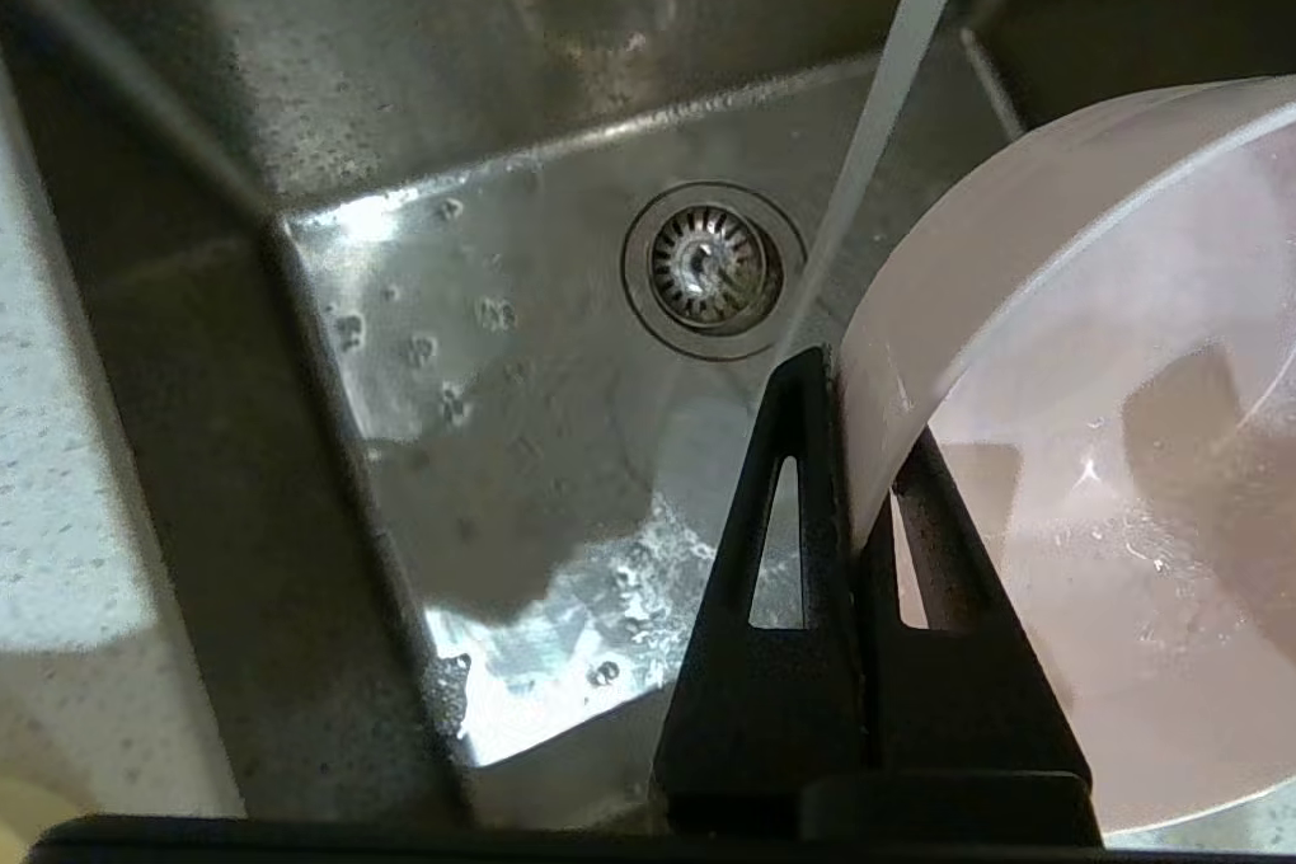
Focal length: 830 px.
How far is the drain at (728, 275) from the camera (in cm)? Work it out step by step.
True size ≈ 10.7 cm
Endpoints: (625, 239), (786, 296)
Size in the image = √((786 − 625)² + (296 − 239)²) = 171 px
Depth = focal length × true size / size in the image = 830 × 10.7 / 171 = 51.9 cm
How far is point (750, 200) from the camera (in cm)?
53.5
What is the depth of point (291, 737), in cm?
28.5
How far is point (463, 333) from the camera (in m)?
0.486
